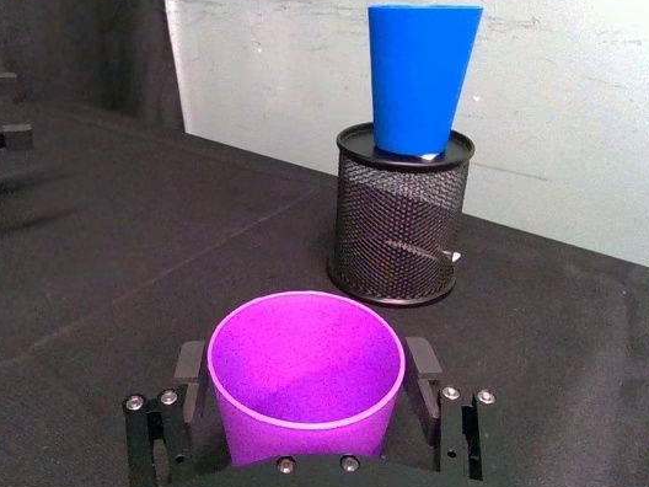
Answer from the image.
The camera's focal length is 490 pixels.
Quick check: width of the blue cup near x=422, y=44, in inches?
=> about 2.0 in
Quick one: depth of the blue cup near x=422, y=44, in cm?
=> about 25.6 cm
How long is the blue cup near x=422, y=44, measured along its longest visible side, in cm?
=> about 8.3 cm
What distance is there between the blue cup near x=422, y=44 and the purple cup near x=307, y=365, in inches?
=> about 6.8 in
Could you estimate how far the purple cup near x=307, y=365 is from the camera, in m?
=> about 0.195 m
